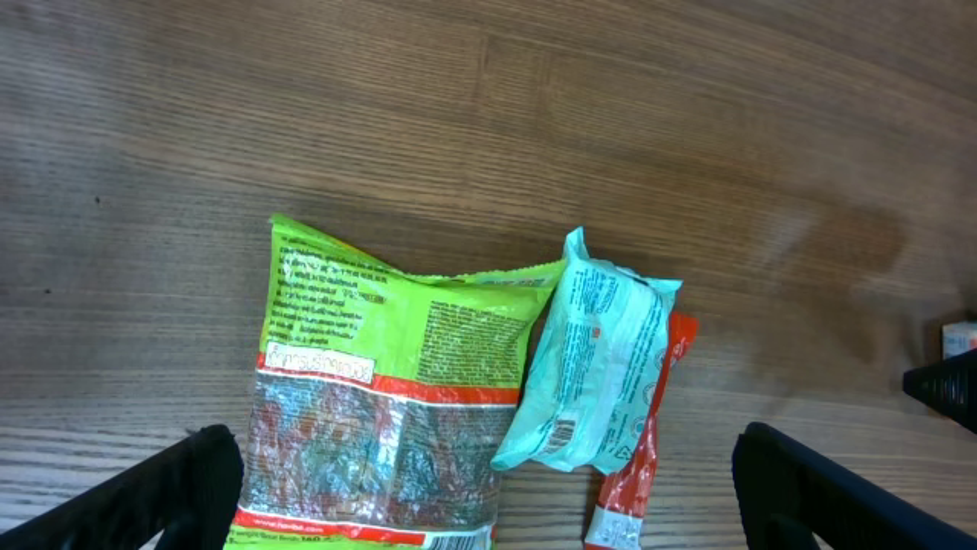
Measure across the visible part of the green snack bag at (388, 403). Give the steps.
Real size ≈ 12.1 cm
Edge pixels: (256, 382), (508, 423)
Size in pixels = √((508 − 256)² + (423 − 382)²) = 255 px
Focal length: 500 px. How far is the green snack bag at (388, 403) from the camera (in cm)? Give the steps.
Distance from the camera = focal length × real size ÷ size in pixels = 500 × 12.1 ÷ 255 = 23.7 cm
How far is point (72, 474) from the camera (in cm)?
22.2
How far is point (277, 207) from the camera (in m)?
0.240
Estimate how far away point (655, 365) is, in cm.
25.8
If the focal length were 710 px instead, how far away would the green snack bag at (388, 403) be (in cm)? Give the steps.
Distance from the camera = focal length × real size ÷ size in pixels = 710 × 12.1 ÷ 255 = 33.7 cm
